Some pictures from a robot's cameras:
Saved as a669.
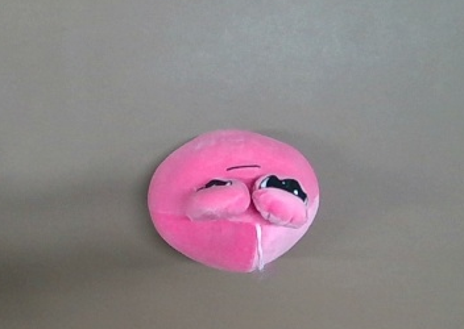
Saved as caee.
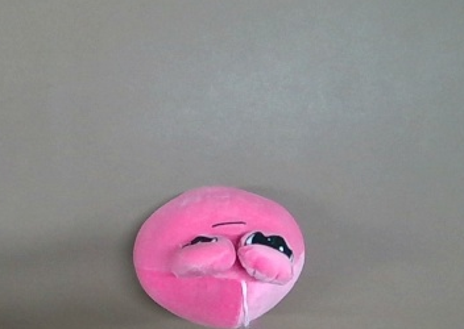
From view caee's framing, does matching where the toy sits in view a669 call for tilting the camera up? no
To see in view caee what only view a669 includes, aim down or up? down
